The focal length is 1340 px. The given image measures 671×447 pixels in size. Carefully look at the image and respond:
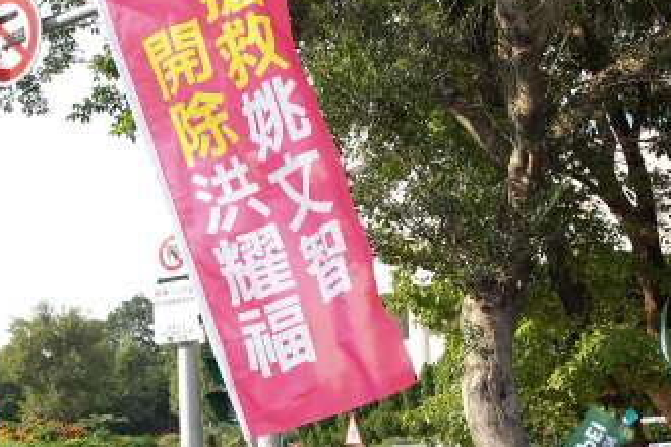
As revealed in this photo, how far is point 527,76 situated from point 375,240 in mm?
1715

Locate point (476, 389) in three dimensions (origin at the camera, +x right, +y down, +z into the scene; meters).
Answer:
(1.09, 1.28, 10.22)

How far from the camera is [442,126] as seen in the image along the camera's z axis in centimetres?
1138

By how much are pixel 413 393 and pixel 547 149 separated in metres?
28.9

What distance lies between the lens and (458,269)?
32.9 feet

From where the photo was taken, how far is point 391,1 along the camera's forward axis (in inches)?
420

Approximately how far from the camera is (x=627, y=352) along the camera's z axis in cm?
1524

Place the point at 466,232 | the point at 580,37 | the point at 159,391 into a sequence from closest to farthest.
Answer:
1. the point at 466,232
2. the point at 580,37
3. the point at 159,391

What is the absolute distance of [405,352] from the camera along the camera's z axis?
18.6 feet

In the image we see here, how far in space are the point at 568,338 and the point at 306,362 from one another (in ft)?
35.9

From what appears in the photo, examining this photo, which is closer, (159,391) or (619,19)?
(619,19)

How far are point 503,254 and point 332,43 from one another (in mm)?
2238

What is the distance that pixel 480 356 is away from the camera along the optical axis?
1022 cm

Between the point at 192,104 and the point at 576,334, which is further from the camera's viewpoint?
the point at 576,334

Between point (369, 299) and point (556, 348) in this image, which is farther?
point (556, 348)

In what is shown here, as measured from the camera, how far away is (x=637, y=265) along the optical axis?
16.8 meters

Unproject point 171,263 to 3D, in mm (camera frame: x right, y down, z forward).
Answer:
(-1229, 301, 10082)

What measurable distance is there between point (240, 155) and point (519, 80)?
15.2 ft

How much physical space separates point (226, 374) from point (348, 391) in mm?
552

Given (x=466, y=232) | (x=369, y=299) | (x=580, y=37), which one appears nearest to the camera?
(x=369, y=299)

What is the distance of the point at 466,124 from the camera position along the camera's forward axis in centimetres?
1136

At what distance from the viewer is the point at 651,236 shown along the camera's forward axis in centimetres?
1688

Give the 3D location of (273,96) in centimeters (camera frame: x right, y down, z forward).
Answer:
(-28, -57, 606)
